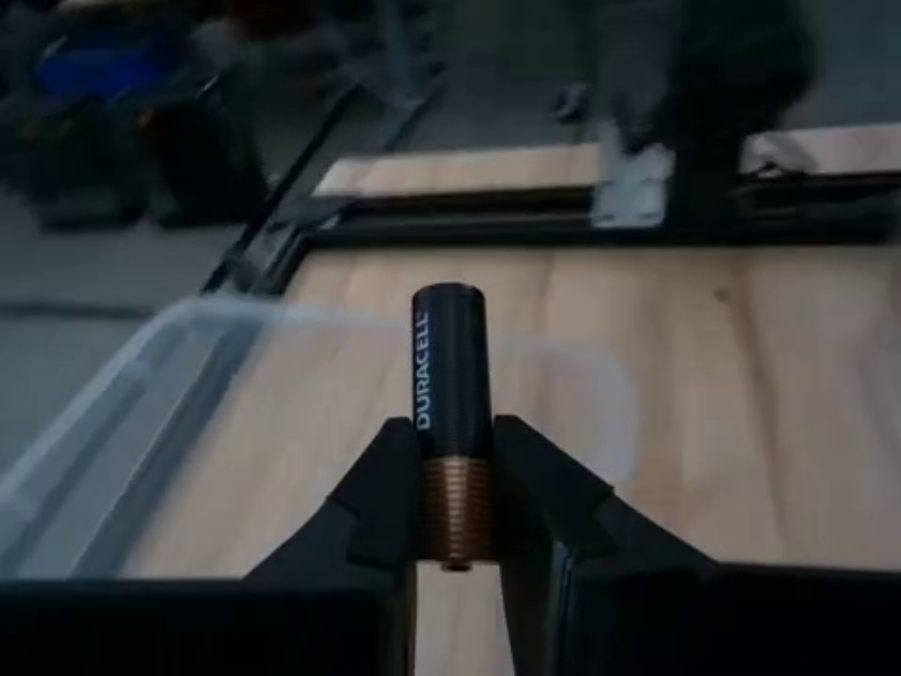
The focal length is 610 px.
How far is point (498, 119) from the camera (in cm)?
242.4
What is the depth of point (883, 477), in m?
0.33
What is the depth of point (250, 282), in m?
0.59
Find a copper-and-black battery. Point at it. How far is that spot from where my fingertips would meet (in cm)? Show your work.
Where the fingertips would meet: pixel (435, 449), depth ≈ 11.0 cm
Copper-and-black battery: pixel (449, 417), depth ≈ 9.9 cm
Ahead = object depth − fingertip depth = 9.9 − 11.0 = -1.1 cm
Right of the fingertips ≈ 0.1 cm
Down from the fingertips ≈ -0.7 cm
Straight-line distance = √(ahead² + right² + down²) = √((-1.1)² + 0.1² + (-0.7)²) = 1.3 cm
